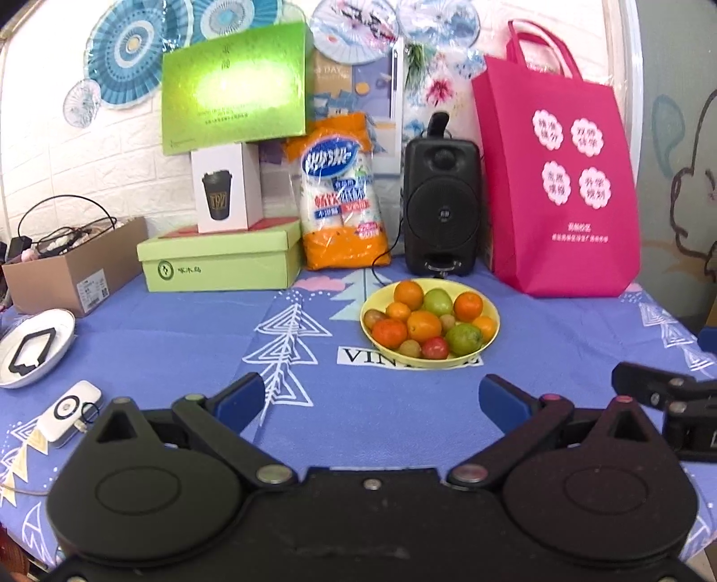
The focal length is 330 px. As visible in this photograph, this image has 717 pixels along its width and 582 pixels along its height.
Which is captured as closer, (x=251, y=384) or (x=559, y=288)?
(x=251, y=384)

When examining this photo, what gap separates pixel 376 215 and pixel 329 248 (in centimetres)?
10.1

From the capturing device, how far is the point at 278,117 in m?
0.47

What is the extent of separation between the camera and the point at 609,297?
49.3cm

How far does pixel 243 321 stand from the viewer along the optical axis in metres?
0.44

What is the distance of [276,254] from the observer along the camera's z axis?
0.50 metres

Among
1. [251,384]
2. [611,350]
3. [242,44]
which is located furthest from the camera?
[242,44]

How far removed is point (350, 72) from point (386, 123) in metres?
0.12

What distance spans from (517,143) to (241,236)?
0.46 meters

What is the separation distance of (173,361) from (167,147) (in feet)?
1.30

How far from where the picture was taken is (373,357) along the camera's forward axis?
387 mm

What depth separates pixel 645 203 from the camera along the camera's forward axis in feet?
2.01

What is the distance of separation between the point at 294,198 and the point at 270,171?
0.241 feet

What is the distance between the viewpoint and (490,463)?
6.2 cm

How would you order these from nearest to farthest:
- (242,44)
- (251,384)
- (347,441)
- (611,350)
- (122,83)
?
(251,384), (347,441), (611,350), (242,44), (122,83)

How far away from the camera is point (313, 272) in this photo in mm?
581

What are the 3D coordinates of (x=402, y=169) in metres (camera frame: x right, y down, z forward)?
(0.061, -0.242, 0.611)

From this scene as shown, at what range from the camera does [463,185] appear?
0.50 m

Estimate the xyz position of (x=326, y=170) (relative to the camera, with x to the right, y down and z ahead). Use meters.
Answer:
(-0.074, -0.210, 0.532)

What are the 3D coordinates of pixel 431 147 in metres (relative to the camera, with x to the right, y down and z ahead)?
(0.095, -0.232, 0.482)

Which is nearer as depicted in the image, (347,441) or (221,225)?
(347,441)

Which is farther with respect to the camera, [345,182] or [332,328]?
[345,182]

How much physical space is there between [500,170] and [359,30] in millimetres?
370
